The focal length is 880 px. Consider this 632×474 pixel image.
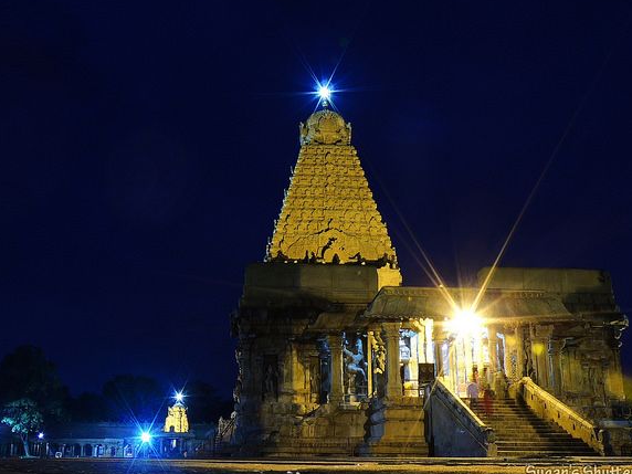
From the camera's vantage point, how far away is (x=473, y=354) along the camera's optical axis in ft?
112

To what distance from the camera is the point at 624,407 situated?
37594mm

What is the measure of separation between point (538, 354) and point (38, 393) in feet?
190

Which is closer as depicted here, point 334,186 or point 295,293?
point 295,293

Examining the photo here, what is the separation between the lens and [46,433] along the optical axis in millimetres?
67833

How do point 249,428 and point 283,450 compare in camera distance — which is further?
point 249,428

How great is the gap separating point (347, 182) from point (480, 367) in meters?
16.9

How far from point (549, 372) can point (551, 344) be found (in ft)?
5.72

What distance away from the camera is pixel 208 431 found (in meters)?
58.9

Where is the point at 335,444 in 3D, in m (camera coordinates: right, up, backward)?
(0.58, -6.21, -26.34)

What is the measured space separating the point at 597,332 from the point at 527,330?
30.1ft

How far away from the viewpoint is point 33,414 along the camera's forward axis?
241ft

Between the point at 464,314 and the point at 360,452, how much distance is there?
21.0ft

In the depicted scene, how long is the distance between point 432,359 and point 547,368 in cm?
850

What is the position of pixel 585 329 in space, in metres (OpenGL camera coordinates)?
(9.37, -3.23, -30.72)

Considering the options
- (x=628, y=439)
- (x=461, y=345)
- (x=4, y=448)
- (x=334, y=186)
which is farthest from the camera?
(x=4, y=448)

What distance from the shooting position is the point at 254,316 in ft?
118

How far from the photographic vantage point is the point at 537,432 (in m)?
23.6

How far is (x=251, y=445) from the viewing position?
30528 mm

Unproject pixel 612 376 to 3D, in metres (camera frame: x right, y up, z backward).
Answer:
(13.08, -6.14, -38.90)

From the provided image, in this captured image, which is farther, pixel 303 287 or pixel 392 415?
pixel 303 287

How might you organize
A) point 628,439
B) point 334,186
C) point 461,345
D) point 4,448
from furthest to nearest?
1. point 4,448
2. point 334,186
3. point 461,345
4. point 628,439

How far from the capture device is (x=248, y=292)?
36.0 m
